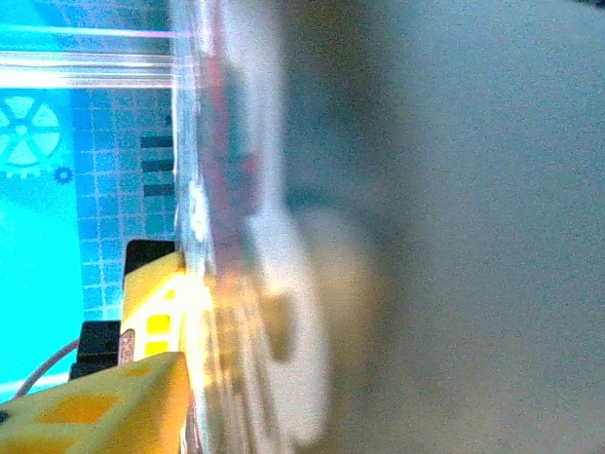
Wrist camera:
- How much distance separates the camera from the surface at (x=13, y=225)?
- Around 59.6 cm
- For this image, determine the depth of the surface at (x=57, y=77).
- Around 61.5 cm
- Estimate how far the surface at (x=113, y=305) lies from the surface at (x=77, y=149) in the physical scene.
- Around 26.5 cm
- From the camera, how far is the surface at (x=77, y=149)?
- Around 62.8 cm
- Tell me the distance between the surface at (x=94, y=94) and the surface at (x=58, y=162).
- Around 13.0 cm
